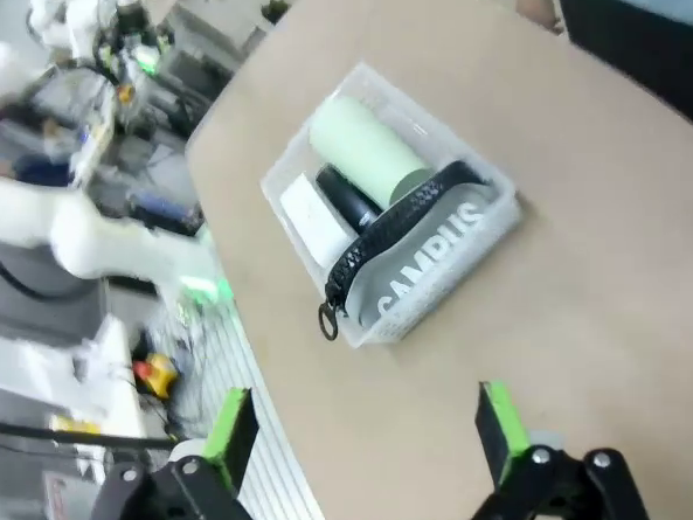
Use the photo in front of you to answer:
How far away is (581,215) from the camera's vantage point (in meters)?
0.355

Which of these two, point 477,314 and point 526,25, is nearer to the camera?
point 477,314

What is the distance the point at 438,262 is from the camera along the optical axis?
1.187 ft

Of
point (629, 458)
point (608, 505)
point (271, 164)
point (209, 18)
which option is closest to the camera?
point (608, 505)

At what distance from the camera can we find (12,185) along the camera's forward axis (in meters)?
0.626

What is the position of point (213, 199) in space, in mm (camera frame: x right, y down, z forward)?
(-261, -120, 790)

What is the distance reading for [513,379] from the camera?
0.360 metres

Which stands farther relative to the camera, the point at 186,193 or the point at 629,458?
the point at 186,193

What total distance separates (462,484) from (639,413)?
0.182 metres

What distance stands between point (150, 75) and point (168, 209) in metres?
0.844

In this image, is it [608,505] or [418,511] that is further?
[418,511]

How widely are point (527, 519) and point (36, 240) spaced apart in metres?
0.882

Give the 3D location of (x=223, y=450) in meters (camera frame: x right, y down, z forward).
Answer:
(-0.034, 0.053, 0.105)

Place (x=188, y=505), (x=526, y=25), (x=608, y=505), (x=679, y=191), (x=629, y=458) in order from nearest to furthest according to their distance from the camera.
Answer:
(x=608, y=505) < (x=188, y=505) < (x=629, y=458) < (x=679, y=191) < (x=526, y=25)

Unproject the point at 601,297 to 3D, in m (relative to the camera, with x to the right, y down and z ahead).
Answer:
(0.227, 0.033, 0.326)

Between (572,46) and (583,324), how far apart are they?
31.6 cm

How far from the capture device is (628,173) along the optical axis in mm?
332

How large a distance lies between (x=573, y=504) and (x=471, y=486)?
12.60 inches

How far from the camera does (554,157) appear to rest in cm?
38.6

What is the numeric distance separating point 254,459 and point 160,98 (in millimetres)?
2266

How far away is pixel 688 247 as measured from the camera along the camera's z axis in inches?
11.06

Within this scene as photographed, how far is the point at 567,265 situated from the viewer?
1.163ft

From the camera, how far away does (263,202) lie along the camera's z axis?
0.679 meters
